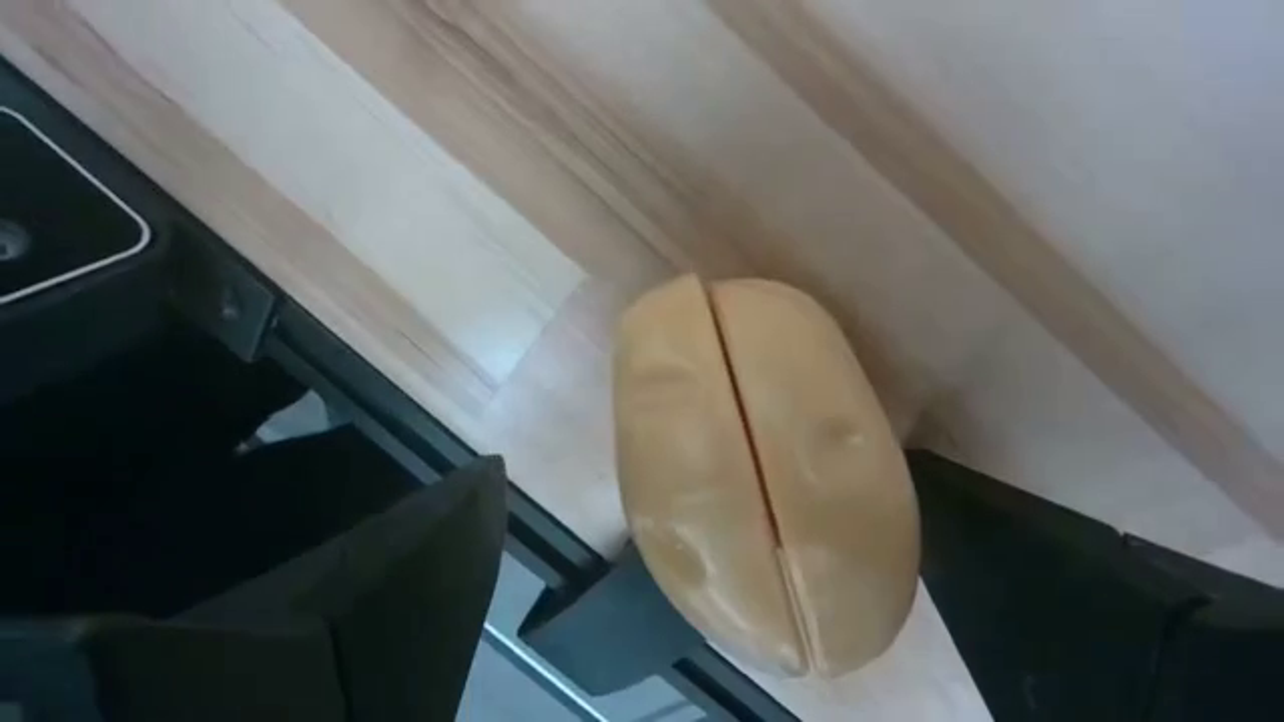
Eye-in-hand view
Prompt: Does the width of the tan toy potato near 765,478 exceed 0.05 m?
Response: no

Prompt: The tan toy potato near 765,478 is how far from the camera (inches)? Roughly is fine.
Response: 3 in

